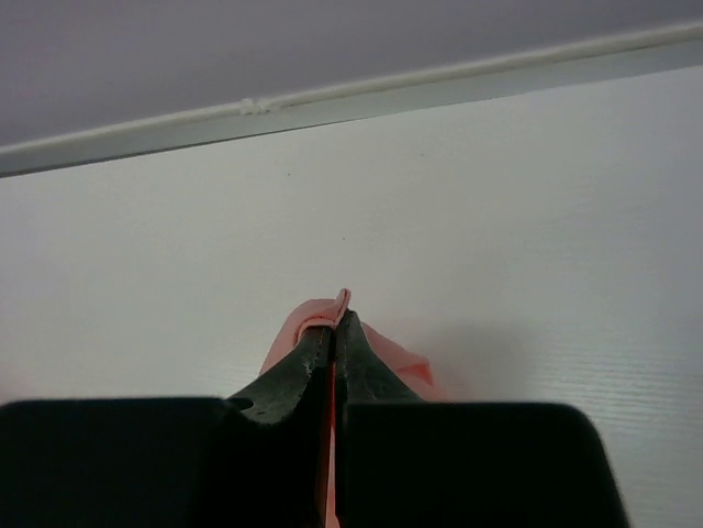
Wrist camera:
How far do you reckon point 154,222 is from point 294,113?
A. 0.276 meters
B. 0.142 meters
B
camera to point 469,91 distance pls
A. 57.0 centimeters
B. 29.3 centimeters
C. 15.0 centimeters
B
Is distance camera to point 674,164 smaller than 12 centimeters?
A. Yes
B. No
B
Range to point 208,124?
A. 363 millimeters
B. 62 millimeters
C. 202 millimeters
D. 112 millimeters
A
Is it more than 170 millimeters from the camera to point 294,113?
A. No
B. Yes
B
